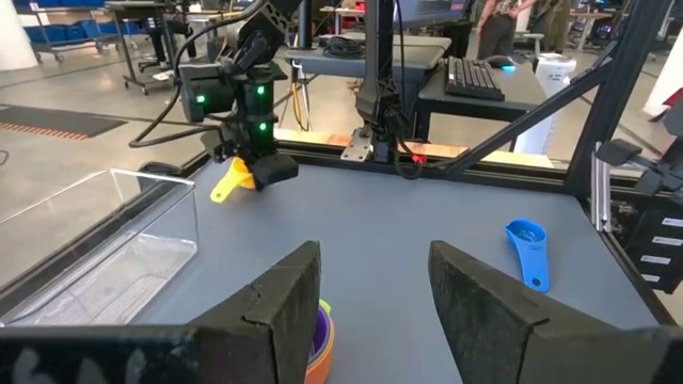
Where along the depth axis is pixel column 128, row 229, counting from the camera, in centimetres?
About 53 cm.
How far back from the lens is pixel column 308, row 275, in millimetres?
About 86 mm.
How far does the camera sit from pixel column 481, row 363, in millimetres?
About 74 mm.
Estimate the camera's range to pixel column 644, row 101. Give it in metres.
About 4.16 m.
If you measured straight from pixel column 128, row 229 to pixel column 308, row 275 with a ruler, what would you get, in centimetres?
About 55 cm.
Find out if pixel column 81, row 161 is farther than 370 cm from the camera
No.
